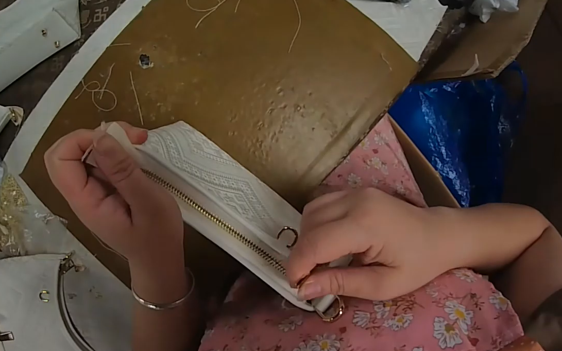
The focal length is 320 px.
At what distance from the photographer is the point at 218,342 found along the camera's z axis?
0.773ft

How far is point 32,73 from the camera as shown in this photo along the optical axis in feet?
1.085

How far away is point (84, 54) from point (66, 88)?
0.051m

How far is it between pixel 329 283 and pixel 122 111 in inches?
12.04

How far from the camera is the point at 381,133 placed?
0.490 m

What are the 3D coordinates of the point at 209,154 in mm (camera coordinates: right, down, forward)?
(-67, -20, 292)

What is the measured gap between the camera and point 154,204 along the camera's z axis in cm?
17.7

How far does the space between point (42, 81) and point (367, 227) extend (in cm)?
44.1

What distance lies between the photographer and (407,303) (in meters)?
0.189

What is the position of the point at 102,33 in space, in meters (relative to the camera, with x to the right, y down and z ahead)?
(-0.234, -0.188, 0.339)

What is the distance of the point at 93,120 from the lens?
34.1 centimetres

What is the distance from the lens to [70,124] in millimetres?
338

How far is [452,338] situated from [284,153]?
266 millimetres

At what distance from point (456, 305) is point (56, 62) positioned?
51.9 cm

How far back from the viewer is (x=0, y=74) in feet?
0.968

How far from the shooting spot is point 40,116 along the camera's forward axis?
1.099 feet

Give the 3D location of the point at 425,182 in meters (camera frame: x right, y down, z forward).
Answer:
(0.271, 0.014, 0.552)
